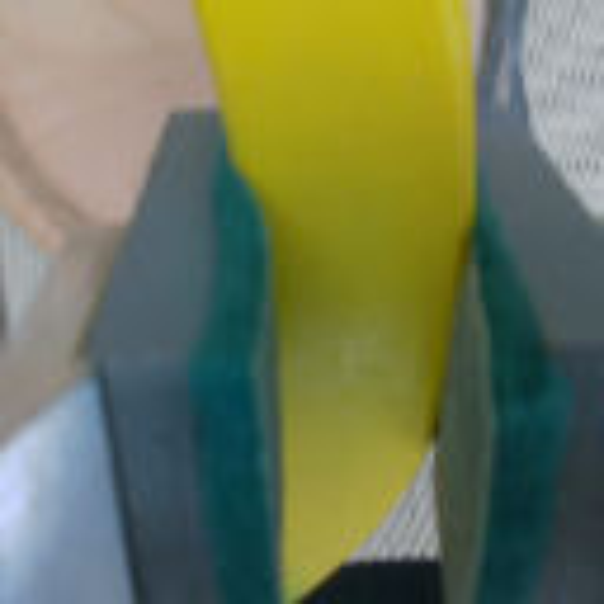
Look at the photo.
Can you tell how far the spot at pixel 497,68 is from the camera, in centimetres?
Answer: 14.7
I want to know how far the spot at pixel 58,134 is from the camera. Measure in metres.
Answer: 0.145
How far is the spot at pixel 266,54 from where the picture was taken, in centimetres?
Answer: 6.3
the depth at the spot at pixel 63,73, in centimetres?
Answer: 13.9
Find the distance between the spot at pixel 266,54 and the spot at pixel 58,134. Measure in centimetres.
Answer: 10.0
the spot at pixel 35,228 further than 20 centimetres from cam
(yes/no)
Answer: No
